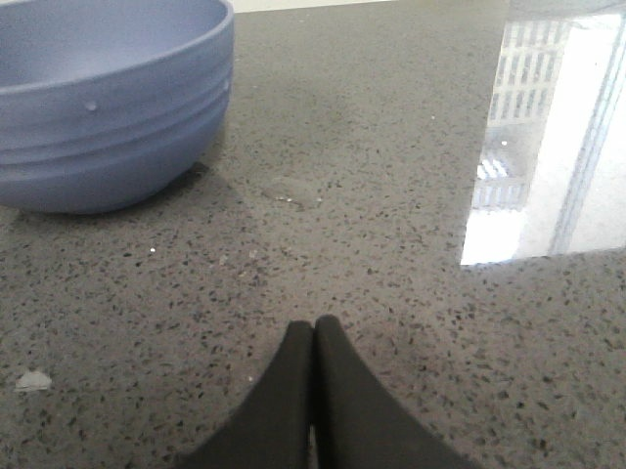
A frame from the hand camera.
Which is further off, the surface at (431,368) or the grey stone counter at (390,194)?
grey stone counter at (390,194)
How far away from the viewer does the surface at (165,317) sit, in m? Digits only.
0.170
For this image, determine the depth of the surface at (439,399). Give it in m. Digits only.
0.140
